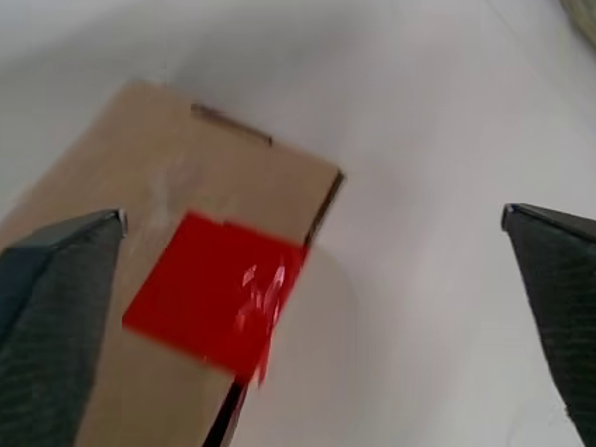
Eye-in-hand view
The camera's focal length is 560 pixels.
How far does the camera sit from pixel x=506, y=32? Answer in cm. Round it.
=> 36 centimetres
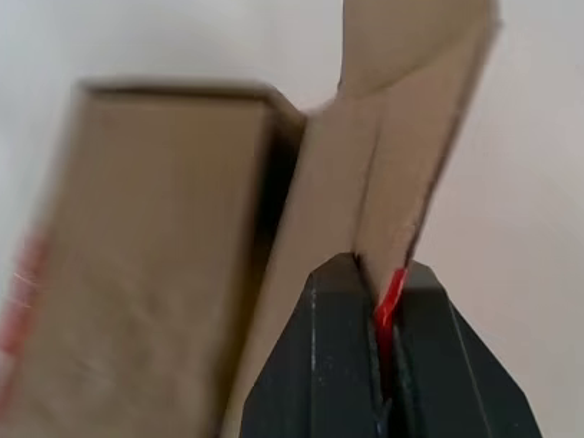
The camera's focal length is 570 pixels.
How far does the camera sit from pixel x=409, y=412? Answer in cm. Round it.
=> 6 centimetres
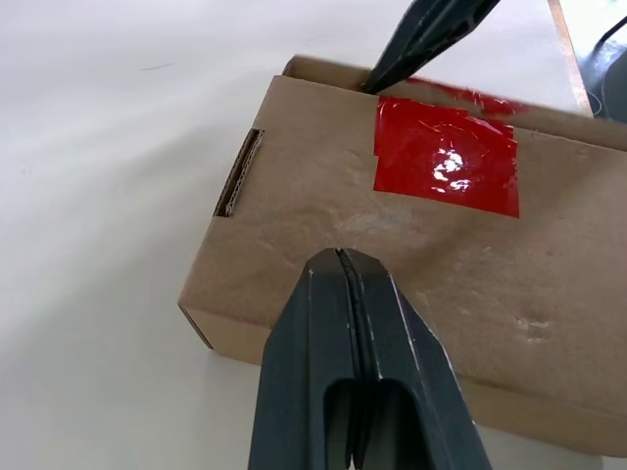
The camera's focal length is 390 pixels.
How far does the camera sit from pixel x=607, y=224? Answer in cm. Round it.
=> 11 centimetres
